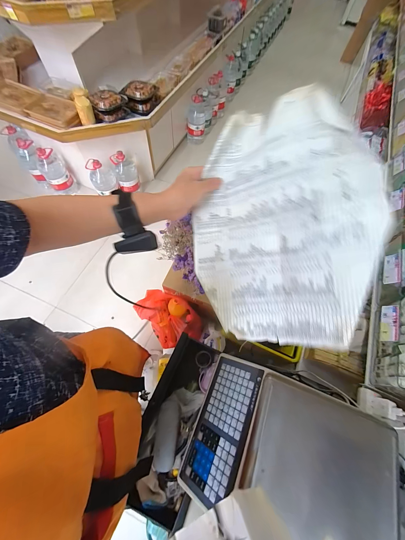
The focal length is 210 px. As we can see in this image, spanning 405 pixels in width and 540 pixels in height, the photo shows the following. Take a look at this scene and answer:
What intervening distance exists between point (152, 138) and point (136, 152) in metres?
0.16

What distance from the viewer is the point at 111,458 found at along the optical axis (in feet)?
1.05

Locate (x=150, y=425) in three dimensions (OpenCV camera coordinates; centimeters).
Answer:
(-14.0, 41.6, 56.9)

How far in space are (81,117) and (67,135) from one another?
12.0 cm

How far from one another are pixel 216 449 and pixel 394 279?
0.66 m

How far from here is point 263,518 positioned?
0.904 feet

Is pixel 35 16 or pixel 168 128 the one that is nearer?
pixel 35 16

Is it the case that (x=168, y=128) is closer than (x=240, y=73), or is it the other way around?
(x=168, y=128)

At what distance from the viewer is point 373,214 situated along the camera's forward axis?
277 millimetres

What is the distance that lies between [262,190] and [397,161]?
2.937 ft

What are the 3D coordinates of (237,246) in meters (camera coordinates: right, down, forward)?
(0.061, -0.041, 0.375)

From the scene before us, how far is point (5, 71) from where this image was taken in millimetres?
1317

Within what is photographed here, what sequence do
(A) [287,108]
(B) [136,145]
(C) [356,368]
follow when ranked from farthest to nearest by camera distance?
(B) [136,145], (C) [356,368], (A) [287,108]

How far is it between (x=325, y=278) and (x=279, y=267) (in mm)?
69

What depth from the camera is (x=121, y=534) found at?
0.94 meters

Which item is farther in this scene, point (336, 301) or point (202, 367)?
point (202, 367)

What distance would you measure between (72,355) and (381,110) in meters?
2.03

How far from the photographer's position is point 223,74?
1862 millimetres

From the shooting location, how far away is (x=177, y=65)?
138.3cm

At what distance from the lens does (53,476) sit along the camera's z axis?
0.643 feet

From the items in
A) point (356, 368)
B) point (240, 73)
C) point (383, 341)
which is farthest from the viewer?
point (240, 73)

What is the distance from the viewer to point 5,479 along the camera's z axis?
154mm

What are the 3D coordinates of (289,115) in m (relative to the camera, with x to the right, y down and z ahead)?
(0.140, -0.250, 0.344)
